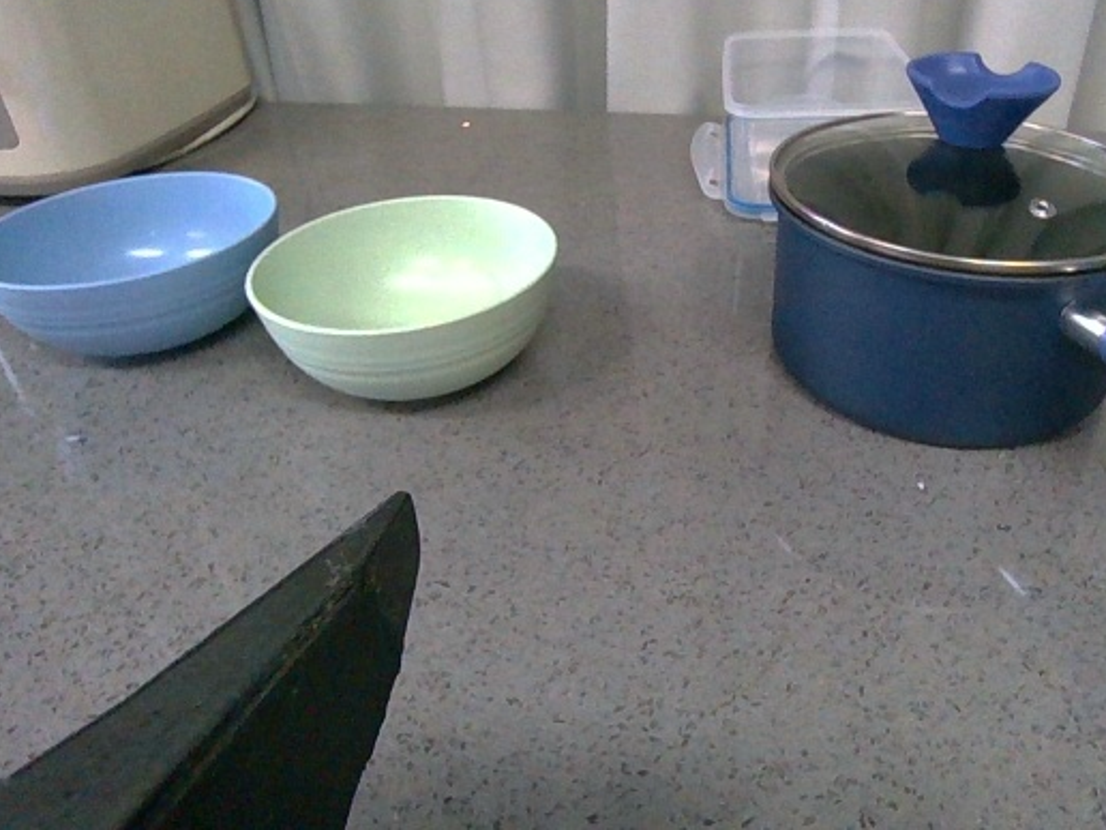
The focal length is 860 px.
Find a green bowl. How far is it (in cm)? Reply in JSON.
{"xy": [404, 299], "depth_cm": 44.3}
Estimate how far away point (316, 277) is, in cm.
41.4
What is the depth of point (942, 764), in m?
0.240
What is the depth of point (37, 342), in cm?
43.4
